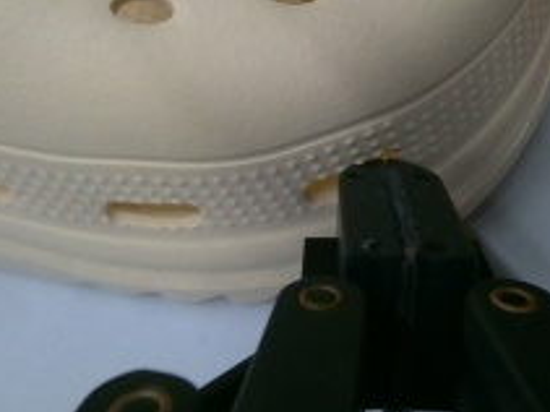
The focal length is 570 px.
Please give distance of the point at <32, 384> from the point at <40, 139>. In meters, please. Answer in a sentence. As the crow flies, the point at <32, 384> to the point at <40, 139> is 0.065 meters.
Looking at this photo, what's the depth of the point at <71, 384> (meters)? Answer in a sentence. The z-distance from the camera to the point at <71, 384> is 0.133 meters.
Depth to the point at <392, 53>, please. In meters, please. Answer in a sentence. The point at <392, 53> lies at roughly 0.093 meters from the camera.
